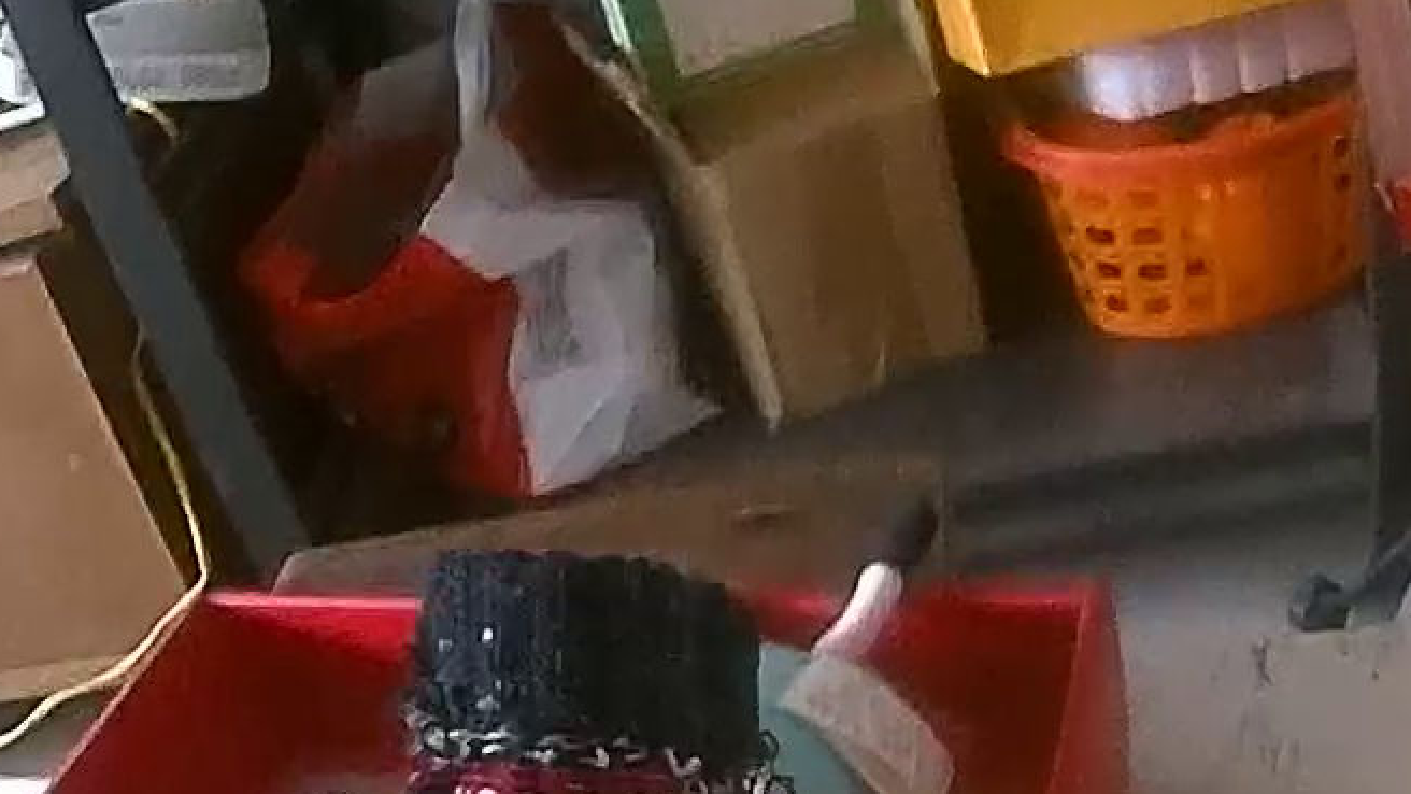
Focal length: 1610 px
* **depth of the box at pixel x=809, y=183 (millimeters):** 762
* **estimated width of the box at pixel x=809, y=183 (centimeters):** 14
